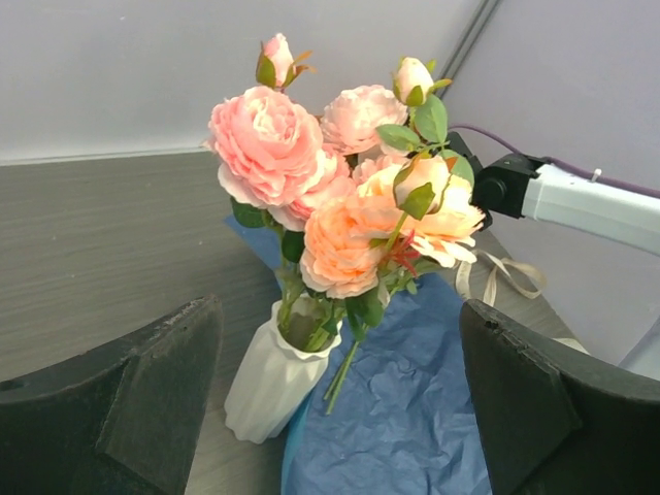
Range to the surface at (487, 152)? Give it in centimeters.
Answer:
100.6 cm
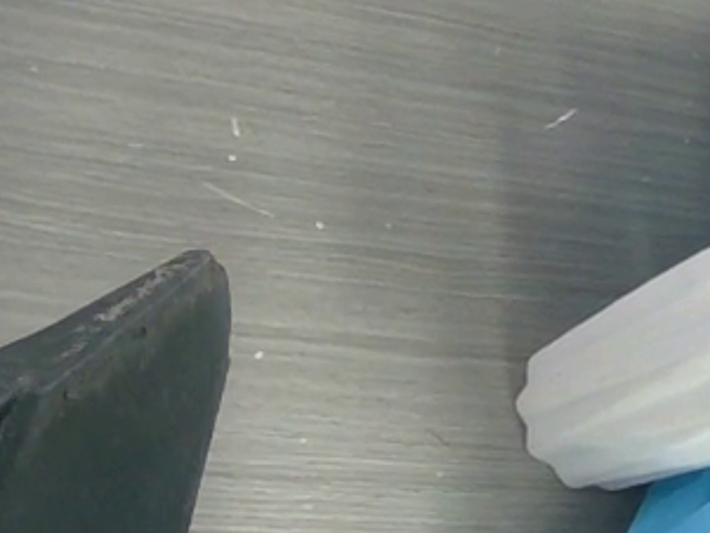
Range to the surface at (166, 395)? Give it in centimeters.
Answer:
12.9 cm
